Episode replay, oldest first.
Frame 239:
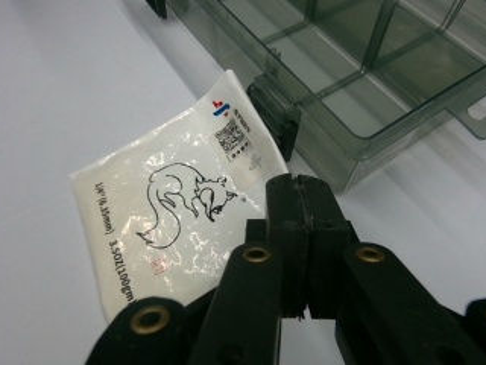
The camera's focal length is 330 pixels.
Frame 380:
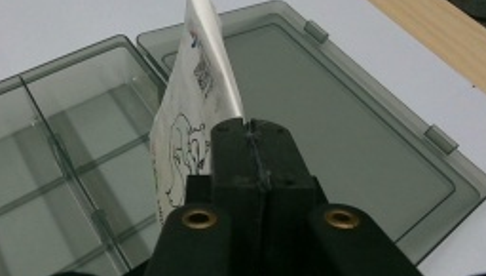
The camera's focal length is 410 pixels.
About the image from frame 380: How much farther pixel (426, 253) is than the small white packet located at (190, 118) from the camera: 100 mm.
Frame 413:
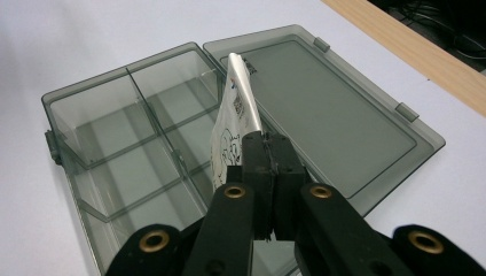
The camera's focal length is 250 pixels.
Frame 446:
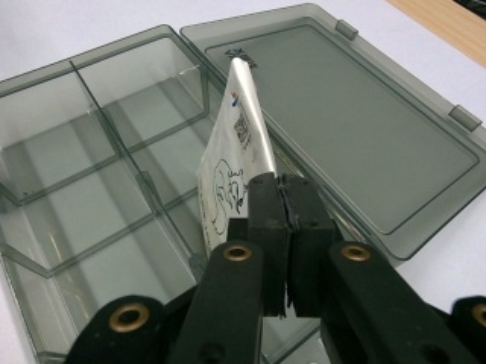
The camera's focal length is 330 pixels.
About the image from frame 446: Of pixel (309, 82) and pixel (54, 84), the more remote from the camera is pixel (309, 82).
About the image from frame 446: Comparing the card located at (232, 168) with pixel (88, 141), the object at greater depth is pixel (88, 141).
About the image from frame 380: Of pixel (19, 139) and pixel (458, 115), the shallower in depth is pixel (19, 139).
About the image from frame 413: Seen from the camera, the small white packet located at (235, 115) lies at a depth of 123 mm.
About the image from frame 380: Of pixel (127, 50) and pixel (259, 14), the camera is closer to pixel (127, 50).
